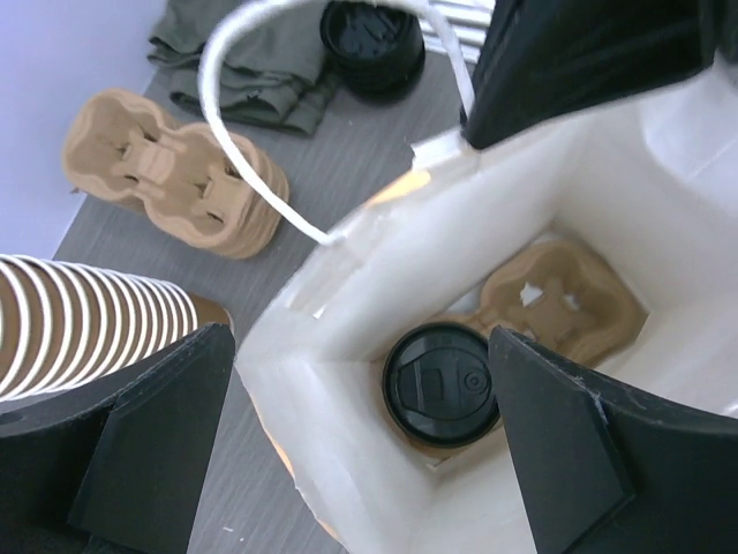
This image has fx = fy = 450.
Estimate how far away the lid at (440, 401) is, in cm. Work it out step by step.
Real size ~ 8.3 cm
Edge pixels: (427, 325), (449, 447)
Size in pixels = sqrt((449 - 427)**2 + (447 - 325)**2) = 124 px
Depth = focal length * real size / size in pixels = 450 * 8.3 / 124 = 30.1 cm
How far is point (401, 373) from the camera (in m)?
0.317
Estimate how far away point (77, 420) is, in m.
0.071
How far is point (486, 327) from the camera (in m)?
0.380
